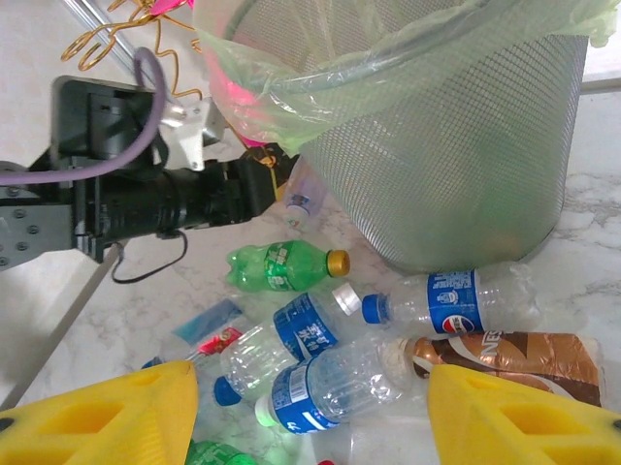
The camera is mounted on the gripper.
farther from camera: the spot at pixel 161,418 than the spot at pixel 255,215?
nope
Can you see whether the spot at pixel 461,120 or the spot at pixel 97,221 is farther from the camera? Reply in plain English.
Of the spot at pixel 461,120 and the spot at pixel 97,221, the one with the larger depth is the spot at pixel 97,221.
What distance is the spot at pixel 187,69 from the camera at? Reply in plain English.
The photo places the spot at pixel 187,69 at a depth of 74.0cm.
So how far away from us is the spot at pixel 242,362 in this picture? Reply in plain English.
The spot at pixel 242,362 sits 40.8cm from the camera.
